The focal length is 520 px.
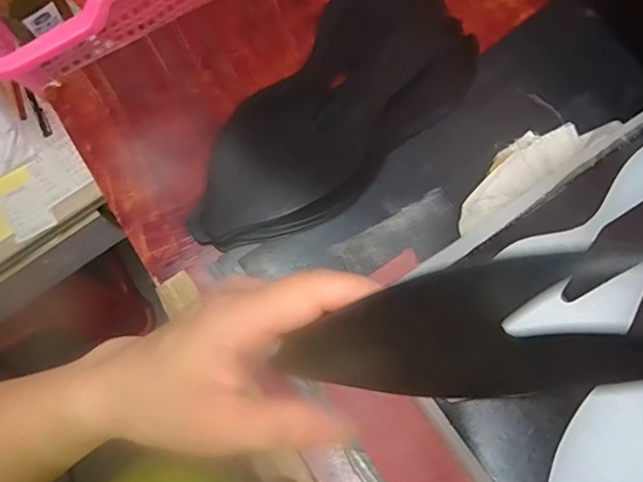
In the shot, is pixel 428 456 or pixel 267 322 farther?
pixel 428 456

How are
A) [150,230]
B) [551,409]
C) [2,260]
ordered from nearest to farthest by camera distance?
[551,409] < [150,230] < [2,260]

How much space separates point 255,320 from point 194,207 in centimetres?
30.2

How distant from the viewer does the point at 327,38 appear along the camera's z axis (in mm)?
511

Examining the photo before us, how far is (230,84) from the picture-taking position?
0.498 meters

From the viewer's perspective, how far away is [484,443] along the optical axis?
1.236ft

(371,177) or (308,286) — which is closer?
(308,286)

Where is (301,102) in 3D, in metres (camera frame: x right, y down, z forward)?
(-0.019, -0.127, 0.484)

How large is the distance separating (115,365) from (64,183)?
1.749 ft

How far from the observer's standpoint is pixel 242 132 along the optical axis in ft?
1.560

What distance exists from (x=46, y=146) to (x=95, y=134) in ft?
0.839

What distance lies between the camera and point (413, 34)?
508 mm

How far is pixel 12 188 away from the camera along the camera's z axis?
2.173 feet

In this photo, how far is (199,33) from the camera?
50.6cm

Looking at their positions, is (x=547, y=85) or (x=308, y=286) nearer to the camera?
(x=308, y=286)

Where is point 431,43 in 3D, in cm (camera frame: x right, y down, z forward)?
(10.4, -18.9, 51.0)

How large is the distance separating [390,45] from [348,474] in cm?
38.6

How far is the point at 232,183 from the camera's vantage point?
0.471 m

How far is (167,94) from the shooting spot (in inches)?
19.38

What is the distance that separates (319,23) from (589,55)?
0.263 metres

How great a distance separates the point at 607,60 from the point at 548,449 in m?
0.371

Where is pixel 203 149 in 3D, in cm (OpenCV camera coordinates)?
(-10.9, -8.4, 47.9)

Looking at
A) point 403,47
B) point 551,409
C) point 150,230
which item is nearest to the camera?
point 551,409
